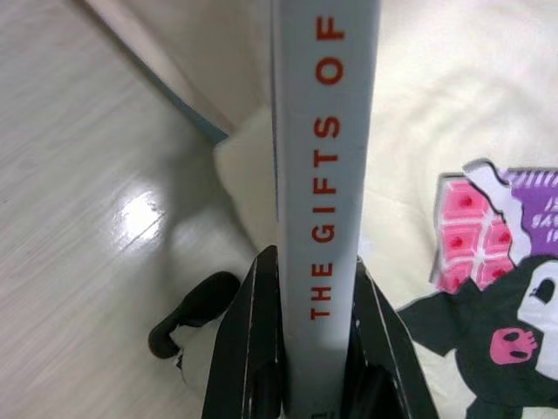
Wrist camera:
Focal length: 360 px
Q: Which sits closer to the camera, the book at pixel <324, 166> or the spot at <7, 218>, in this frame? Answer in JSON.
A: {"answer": "book at pixel <324, 166>"}
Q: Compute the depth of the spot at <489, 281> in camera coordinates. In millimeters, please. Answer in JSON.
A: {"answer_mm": 224}
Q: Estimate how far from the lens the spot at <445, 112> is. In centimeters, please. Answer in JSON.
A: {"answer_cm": 20.6}
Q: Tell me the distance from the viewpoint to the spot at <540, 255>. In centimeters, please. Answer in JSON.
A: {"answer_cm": 22.8}
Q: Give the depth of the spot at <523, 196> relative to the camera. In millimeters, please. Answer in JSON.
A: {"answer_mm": 219}
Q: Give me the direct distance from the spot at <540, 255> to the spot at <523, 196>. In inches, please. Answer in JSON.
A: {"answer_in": 1.7}
